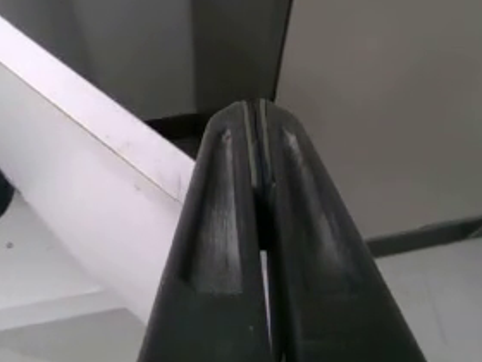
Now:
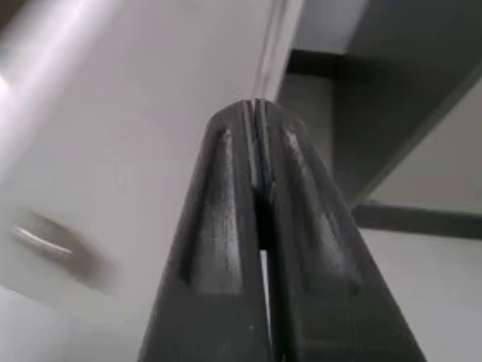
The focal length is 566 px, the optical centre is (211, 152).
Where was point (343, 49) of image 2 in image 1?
[193, 105]
